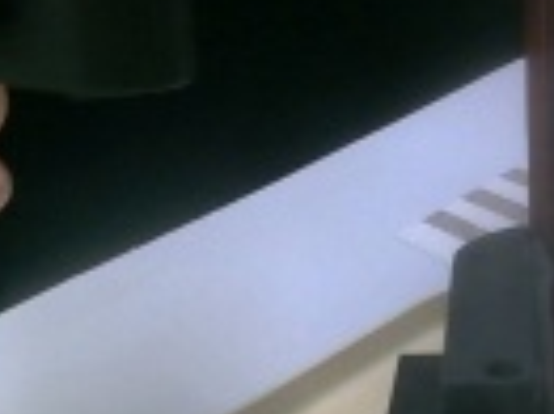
[INFO] straight-line distance the surface at (429,213) to the surface at (167,373): 0.134m
[INFO] straight-line distance the surface at (141,411) to the surface at (293,386): 0.075m
[INFO] straight-line distance the surface at (412,264) to the surface at (145,411): 0.119m
[INFO] sensor-to-surface at (412,264) distance: 0.387m
[INFO] the surface at (145,411) compared to the surface at (429,213), nearer: The surface at (145,411)
